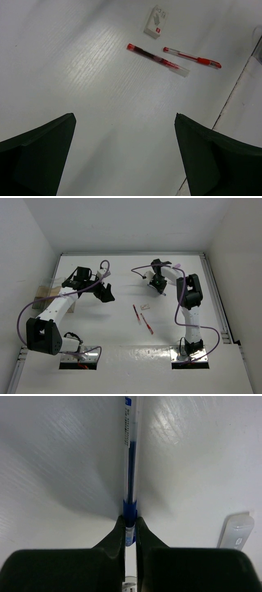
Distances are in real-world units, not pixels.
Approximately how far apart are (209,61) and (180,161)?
0.224m

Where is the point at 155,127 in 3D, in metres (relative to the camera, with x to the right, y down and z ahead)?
(0.049, 0.059, 0.342)

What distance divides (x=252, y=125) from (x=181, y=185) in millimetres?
234

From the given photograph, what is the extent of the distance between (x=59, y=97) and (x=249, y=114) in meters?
0.431

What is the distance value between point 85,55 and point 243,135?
0.402 meters

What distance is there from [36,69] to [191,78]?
0.296 meters

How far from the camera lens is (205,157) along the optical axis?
0.089m

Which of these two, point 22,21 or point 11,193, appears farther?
point 22,21

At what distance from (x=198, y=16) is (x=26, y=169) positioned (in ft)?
1.380

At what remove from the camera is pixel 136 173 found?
0.327 metres

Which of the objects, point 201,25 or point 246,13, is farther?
point 246,13

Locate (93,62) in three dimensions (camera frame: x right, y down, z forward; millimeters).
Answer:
(-65, -61, 304)

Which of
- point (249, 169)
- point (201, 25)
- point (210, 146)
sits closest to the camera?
point (249, 169)

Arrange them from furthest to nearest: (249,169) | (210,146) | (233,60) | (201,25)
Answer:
(233,60)
(201,25)
(210,146)
(249,169)

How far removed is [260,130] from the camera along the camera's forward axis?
0.435 meters

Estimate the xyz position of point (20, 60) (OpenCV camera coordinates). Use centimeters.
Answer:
(-16.9, -5.7, 26.6)

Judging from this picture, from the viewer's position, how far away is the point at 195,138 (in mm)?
103

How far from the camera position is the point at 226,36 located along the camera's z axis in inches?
16.17

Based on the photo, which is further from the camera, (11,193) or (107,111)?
(107,111)

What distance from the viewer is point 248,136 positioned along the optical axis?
1.383ft

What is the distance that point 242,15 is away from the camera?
0.431 meters

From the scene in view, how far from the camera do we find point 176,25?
14.31 inches

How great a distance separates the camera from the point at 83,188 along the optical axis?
0.964 ft
